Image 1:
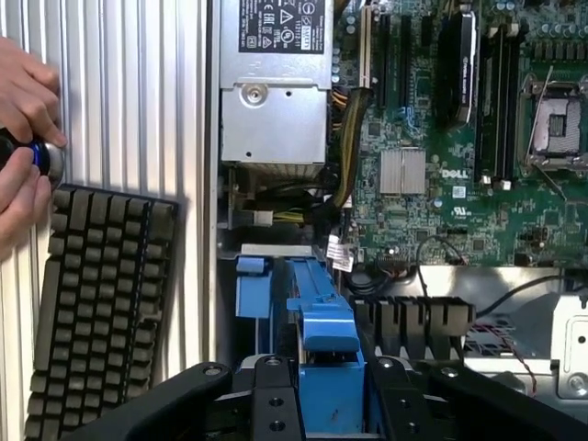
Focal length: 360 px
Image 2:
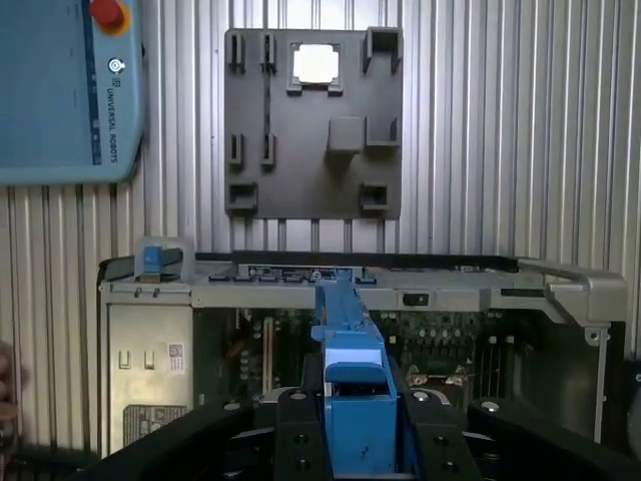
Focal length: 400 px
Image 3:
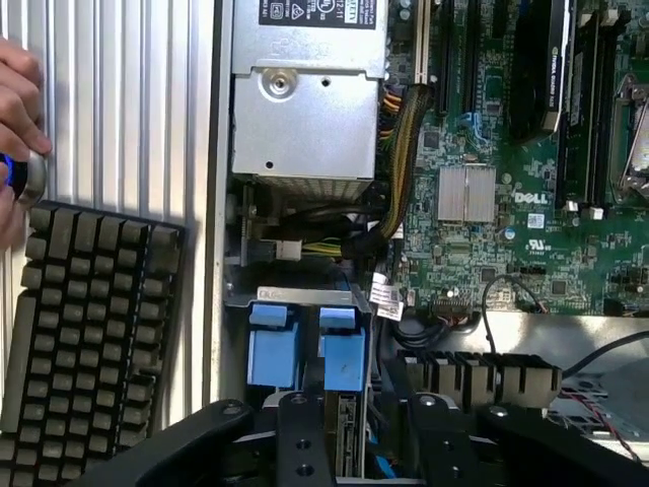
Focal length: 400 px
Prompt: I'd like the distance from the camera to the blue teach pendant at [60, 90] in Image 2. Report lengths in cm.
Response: 42.6 centimetres

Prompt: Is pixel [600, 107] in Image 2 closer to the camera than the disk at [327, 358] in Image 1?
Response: no

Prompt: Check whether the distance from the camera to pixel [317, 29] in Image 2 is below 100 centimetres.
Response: yes

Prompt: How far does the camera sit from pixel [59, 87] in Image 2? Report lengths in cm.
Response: 42.6 centimetres

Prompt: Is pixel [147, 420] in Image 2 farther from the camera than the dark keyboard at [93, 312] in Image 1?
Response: no

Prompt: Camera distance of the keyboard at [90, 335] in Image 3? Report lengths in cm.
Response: 31.7 centimetres

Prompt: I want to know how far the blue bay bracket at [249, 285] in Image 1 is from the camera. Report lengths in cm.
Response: 23.1 centimetres

